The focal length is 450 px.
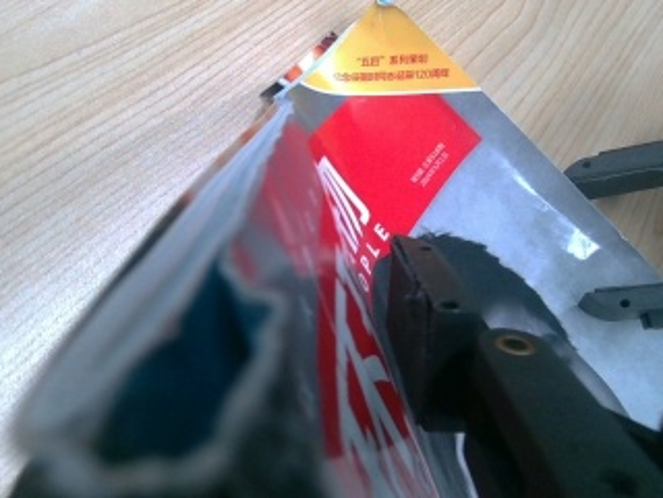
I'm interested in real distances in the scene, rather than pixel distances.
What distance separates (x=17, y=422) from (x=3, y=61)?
0.107 meters

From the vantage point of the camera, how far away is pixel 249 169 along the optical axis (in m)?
0.124

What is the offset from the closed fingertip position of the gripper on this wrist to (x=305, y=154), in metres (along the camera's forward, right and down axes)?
(0.035, -0.013, -0.039)

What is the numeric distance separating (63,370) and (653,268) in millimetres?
221

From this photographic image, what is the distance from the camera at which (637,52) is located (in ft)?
0.822

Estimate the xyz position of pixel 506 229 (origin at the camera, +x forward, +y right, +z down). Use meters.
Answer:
(0.179, 0.068, -0.008)

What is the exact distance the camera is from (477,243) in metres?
0.173

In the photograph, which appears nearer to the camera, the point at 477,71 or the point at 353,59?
the point at 353,59

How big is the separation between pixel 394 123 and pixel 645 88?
16.7 cm

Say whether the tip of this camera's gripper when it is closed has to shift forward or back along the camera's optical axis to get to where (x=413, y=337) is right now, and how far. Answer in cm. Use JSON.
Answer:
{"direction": "back", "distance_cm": 3.4}

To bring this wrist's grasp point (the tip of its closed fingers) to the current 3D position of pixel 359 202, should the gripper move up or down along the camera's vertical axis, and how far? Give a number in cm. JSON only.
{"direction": "up", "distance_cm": 2.3}

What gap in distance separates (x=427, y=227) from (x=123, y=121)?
0.110m

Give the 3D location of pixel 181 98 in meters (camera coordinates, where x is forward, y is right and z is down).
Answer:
(0.150, -0.051, -0.051)

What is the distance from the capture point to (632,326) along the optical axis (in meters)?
0.185

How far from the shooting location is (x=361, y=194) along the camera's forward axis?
0.154 meters

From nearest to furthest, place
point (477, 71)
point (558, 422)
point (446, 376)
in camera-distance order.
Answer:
point (558, 422)
point (446, 376)
point (477, 71)

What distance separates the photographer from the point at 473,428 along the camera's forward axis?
69 mm

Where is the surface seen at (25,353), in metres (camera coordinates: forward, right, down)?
(0.116, -0.082, 0.028)

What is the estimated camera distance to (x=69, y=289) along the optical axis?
0.123 m

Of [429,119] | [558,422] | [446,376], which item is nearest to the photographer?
[558,422]

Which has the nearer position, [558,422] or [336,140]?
[558,422]

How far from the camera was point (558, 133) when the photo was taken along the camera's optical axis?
0.691ft

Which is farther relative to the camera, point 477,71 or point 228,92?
point 477,71

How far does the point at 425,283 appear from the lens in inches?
3.13

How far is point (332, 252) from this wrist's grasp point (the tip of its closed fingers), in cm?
1.7

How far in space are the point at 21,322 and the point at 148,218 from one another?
4.4 cm

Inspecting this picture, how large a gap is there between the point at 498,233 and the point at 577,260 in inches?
1.42
